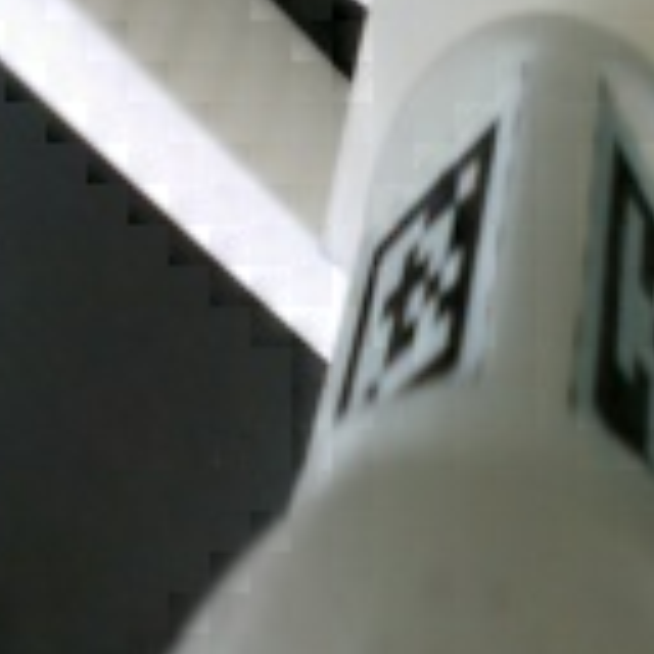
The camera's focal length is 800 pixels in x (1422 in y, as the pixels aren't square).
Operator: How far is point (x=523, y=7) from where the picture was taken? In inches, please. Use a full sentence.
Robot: The depth of point (x=523, y=7) is 4.3 in.
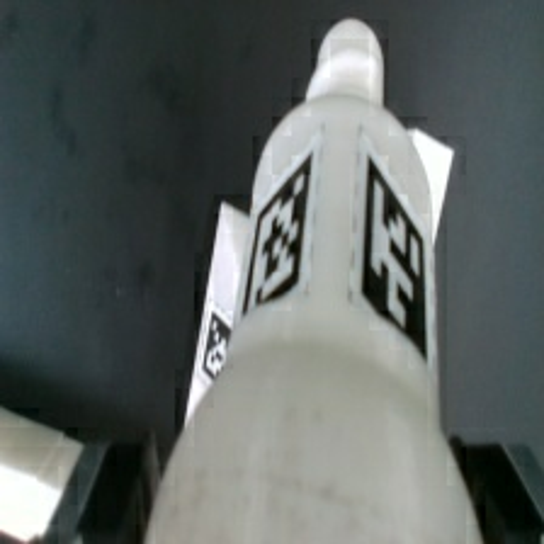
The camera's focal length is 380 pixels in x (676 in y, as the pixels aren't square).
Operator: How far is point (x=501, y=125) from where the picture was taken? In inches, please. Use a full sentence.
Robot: The depth of point (x=501, y=125) is 8.7 in.
